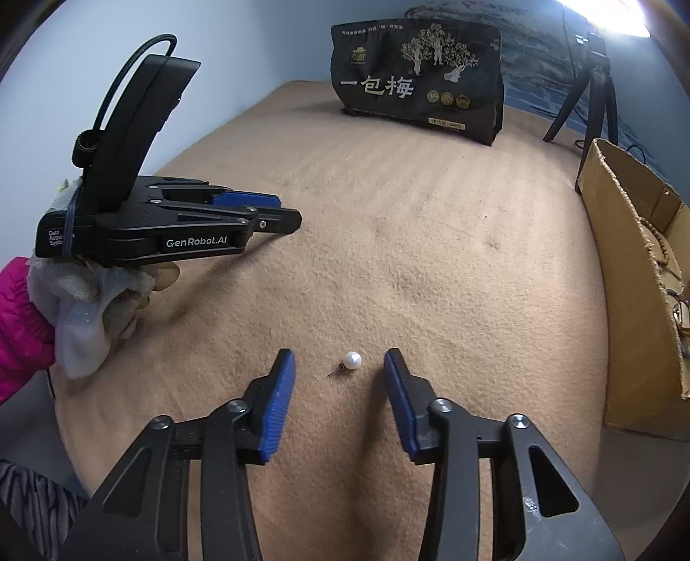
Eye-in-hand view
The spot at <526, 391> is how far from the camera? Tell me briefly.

Roughly 10.3cm.

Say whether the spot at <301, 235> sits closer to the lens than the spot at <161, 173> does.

Yes.

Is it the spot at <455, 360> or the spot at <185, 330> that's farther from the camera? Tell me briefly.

The spot at <185, 330>, it's more distant.

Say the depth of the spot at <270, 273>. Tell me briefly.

It's about 17.7cm away.

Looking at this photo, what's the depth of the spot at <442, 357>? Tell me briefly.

About 12.4cm from the camera.

